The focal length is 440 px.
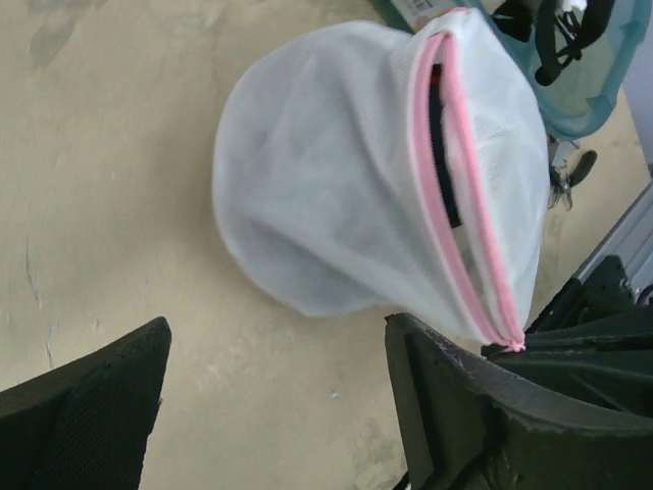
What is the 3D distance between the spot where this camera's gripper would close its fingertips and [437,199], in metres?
0.074

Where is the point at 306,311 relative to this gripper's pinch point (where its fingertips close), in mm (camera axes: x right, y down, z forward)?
(3, 12, 105)

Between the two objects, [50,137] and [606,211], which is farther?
[606,211]

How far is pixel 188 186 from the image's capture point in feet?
0.855

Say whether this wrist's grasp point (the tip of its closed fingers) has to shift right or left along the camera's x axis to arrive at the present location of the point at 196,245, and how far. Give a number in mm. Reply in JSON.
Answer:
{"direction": "left", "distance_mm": 65}

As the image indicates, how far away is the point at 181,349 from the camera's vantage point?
0.838 ft

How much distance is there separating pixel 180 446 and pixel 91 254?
0.404ft

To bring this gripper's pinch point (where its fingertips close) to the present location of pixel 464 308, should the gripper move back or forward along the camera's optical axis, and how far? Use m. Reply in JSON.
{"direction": "forward", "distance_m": 0.036}

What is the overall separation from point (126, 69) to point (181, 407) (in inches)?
7.79

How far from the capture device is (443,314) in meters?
0.193

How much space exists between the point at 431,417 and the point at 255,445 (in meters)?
0.196

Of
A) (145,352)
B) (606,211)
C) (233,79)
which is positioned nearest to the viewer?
(145,352)

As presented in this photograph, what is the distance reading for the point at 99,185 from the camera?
0.234 m

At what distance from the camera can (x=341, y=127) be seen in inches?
7.53

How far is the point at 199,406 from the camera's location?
10.25 inches

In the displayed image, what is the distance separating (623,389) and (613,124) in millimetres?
438

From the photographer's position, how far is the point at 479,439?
0.087m

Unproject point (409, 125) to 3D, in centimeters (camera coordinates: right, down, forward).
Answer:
(3.1, -4.5, 16.8)

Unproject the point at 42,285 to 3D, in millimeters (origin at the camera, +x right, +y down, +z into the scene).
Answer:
(-147, 21, 218)

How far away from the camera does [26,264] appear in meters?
0.215

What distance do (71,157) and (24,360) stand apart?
10.8 cm

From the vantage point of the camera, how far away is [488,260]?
0.551 feet

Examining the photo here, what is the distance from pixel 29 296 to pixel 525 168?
0.242m

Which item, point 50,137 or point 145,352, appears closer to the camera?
point 145,352

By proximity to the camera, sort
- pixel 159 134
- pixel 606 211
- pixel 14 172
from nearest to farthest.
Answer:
pixel 14 172 → pixel 159 134 → pixel 606 211

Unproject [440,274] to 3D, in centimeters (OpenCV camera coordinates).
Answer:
(4.6, 1.2, 18.1)

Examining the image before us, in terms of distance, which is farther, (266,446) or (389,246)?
(266,446)
